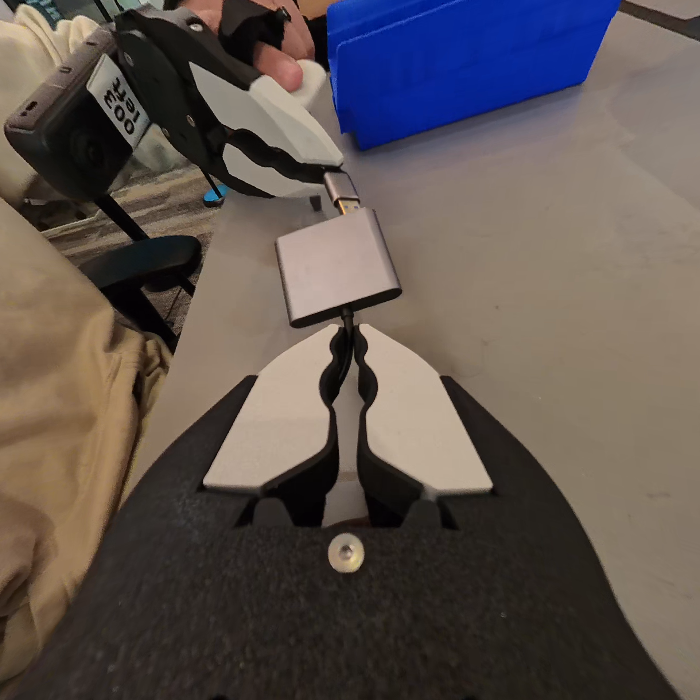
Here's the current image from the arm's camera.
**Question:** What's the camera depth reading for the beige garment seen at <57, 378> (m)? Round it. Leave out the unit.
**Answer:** 0.32

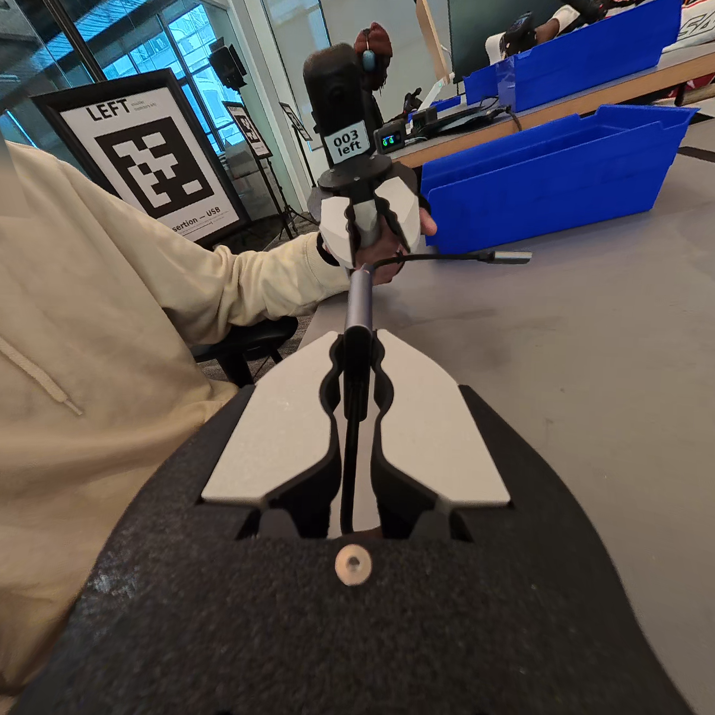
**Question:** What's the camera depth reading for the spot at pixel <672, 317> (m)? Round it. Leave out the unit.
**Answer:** 0.25

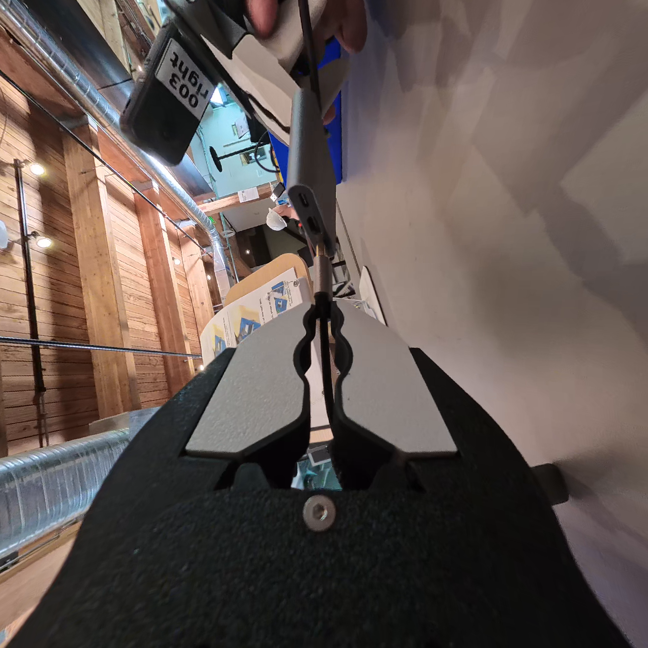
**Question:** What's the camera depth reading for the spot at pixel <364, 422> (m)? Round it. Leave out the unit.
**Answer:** 0.07

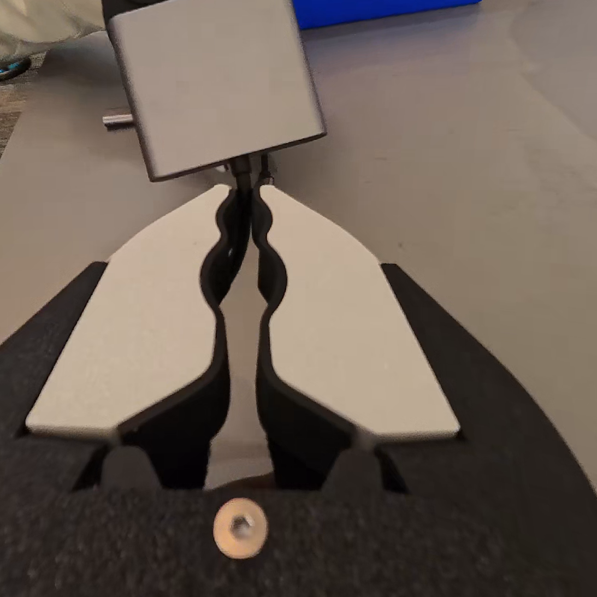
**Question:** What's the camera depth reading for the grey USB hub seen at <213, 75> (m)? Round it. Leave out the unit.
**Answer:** 0.12

